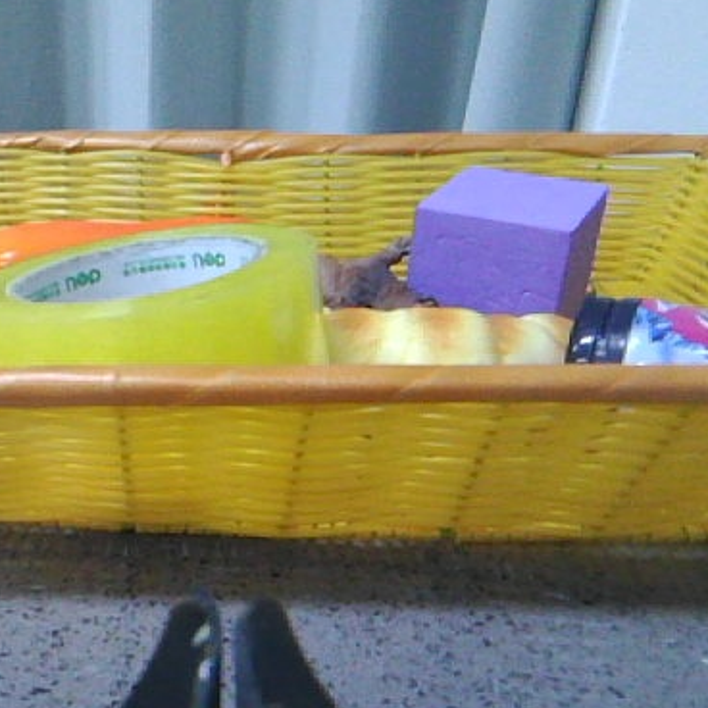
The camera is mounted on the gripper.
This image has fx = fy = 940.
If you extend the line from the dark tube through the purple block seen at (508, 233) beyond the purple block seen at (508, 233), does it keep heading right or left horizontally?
left

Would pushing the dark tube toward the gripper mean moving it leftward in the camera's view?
yes

